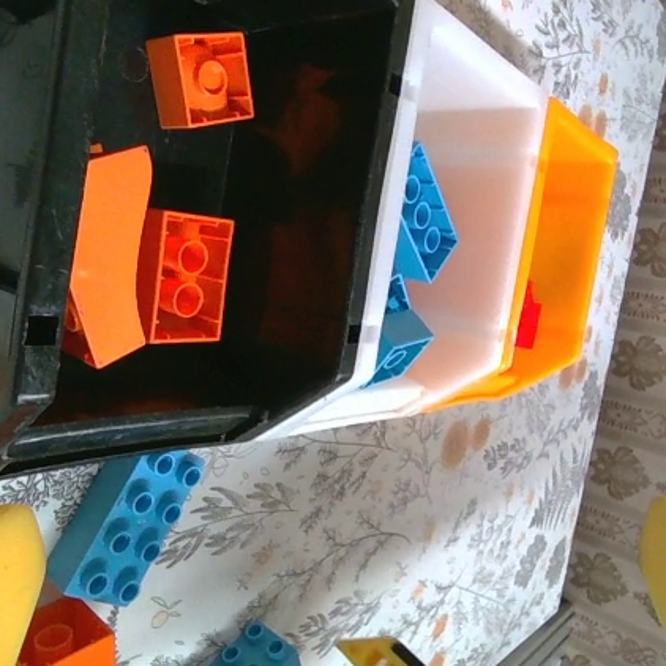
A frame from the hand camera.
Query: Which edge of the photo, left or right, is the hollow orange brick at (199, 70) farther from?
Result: right
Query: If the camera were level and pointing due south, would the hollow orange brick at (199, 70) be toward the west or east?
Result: east
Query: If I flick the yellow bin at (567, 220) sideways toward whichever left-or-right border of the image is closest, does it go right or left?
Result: right
